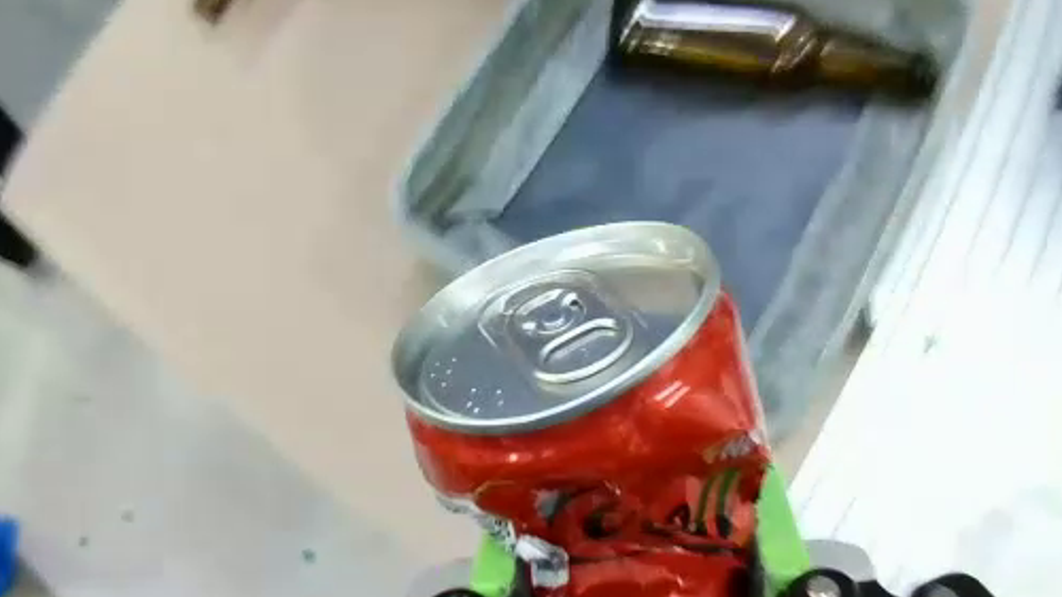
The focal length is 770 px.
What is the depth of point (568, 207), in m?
0.44
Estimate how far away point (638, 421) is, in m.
0.11
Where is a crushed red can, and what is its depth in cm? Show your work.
Pixel: (576, 379)
Edges: (497, 536), (766, 467)
Size in pixels = √((766 − 497)² + (536 − 467)²) = 278 px
Real size ≈ 4.3 cm
Distance from the camera = focal length × real size ÷ size in pixels = 770 × 4.3 ÷ 278 = 11.9 cm
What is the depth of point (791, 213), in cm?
42.2
